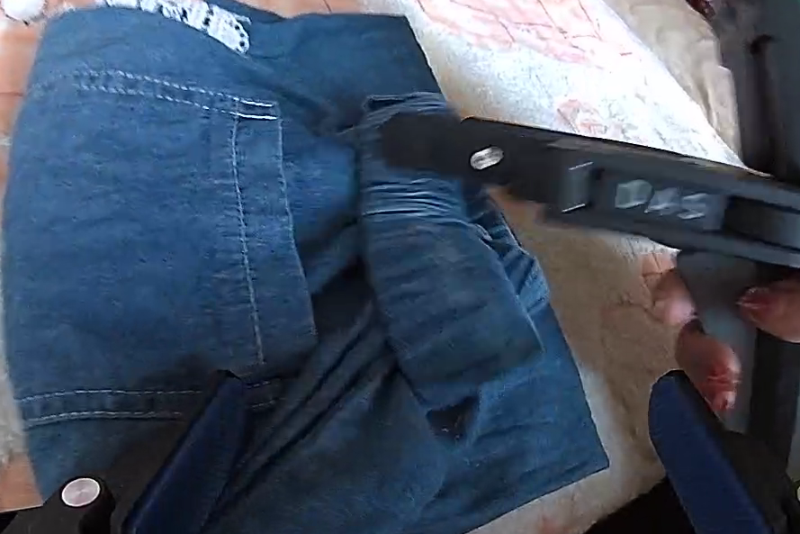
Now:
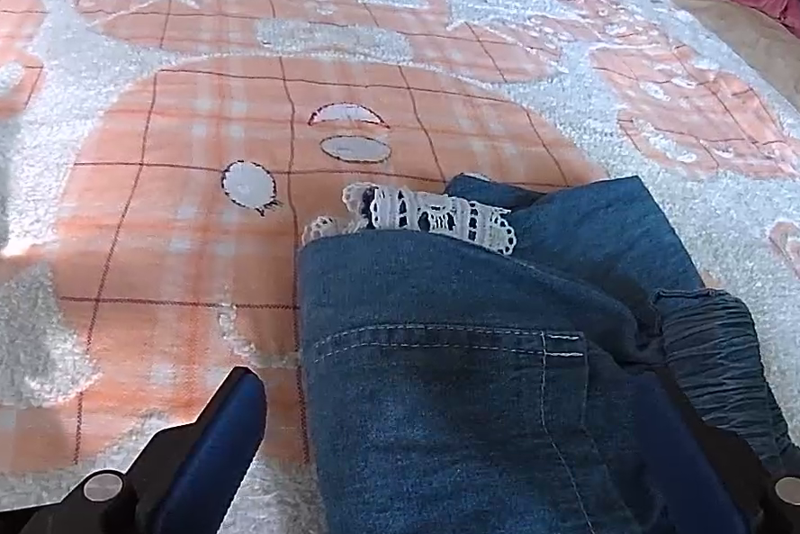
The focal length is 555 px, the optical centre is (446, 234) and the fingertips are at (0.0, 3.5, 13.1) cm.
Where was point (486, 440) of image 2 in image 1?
[160, 174]
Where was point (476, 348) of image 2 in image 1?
[169, 99]
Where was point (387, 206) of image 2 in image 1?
out of view
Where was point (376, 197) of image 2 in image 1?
out of view
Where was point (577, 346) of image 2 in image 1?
[270, 112]
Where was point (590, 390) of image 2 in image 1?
[283, 152]
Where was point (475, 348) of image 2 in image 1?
[168, 99]
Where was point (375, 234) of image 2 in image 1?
[107, 10]
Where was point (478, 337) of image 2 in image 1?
[173, 91]
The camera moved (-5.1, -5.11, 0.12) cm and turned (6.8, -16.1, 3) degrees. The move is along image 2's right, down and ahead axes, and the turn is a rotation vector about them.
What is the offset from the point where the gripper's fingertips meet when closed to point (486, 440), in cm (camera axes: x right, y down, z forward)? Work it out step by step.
In image 1: (160, 174)
Lens distortion: large, but it mostly cancels out here
Corrected for the turn = (160, 174) rotated by (-6.8, 16.1, -3) degrees = (337, 253)
Parallax in y = 253 − 440 = -187 px
Pixels from centre = 253 − 234 = 19 px
Depth = (focal length × move down − pixels from centre × move ahead) ÷ parallax = (555 × (-5.11) − 19 × 0.12) ÷ (-187) = (-2836.05 − 2.28) ÷ (-187) = -2838.33 ÷ (-187) = 15.2 cm
Right of the camera ≈ 1.2 cm
Down from the camera ≈ 6.0 cm
Offset = (right, down, depth) − fingertips = (1.2, 6.0, 15.2) − (0.0, 3.5, 13.1) = (1.2, 2.5, 2.1) cm
Between the fingers? no
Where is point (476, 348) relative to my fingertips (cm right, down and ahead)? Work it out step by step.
In image 1: (169, 99)
Lens distortion: too large to triangulate
Depth ≈ 15.9 cm
Right of the camera = (x − centre x) × depth ÷ focal length = (476 − 446) × 15.9 ÷ 555 = 0.9 cm
Down from the camera = (y − centre y) × depth ÷ focal length = (348 − 234) × 15.9 ÷ 555 = 3.3 cm
Offset = (right, down, depth) − fingertips = (0.9, 3.3, 15.9) − (0.0, 3.5, 13.1) = (0.9, -0.2, 2.8) cm
Between the fingers? no
